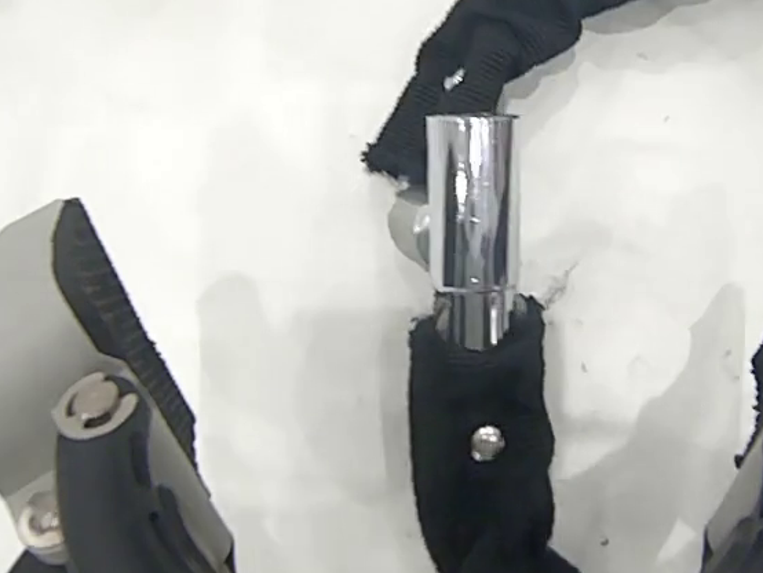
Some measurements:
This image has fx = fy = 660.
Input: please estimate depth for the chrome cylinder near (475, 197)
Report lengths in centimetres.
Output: About 11.5 cm.
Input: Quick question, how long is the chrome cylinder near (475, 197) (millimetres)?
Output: Around 43 mm, longest side.
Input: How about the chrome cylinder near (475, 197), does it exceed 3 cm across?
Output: nope
